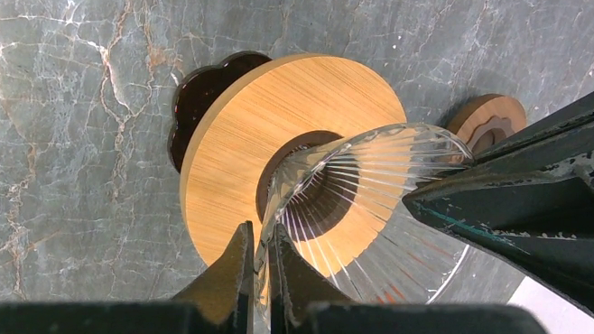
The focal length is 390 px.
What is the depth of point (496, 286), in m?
0.515
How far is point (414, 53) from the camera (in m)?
0.298
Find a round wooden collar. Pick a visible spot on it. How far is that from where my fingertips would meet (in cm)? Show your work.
Where the fingertips would meet: at (262, 230), depth ≈ 15.0 cm
Round wooden collar: at (306, 94), depth ≈ 16.3 cm
Ahead = object depth - fingertip depth = 16.3 - 15.0 = 1.3 cm
Right of the fingertips ≈ 1.8 cm
Down from the fingertips ≈ -5.5 cm
Total distance = √(ahead² + right² + down²) = √(1.3² + 1.8² + (-5.5)²) = 5.9 cm
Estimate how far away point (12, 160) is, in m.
0.212
